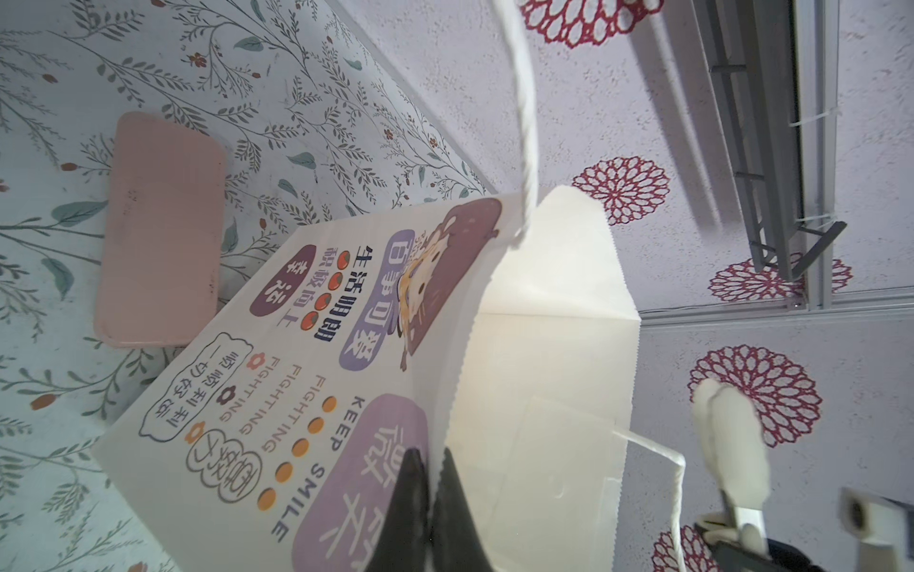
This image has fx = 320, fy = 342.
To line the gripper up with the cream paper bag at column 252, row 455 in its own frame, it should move 8.0 cm to the left and 4.5 cm down.
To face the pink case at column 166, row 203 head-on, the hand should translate 19.6 cm to the left and 3.0 cm up.
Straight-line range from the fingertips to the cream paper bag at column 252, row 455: 9.9 cm.
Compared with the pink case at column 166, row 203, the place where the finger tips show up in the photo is lower.
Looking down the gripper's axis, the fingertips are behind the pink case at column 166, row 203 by 18.4 cm.
